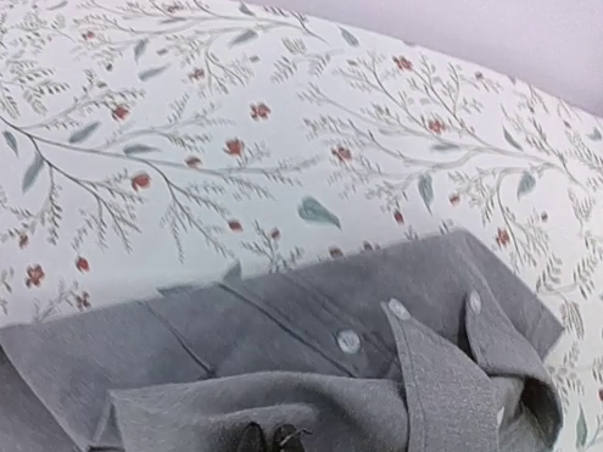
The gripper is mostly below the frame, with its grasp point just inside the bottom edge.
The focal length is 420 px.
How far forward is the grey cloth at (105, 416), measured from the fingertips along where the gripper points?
The grey cloth: 8.8 cm.
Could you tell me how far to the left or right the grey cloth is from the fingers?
Something like 9.7 cm left.
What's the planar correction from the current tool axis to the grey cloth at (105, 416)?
You'd move 9.7 cm left and 10.7 cm down.
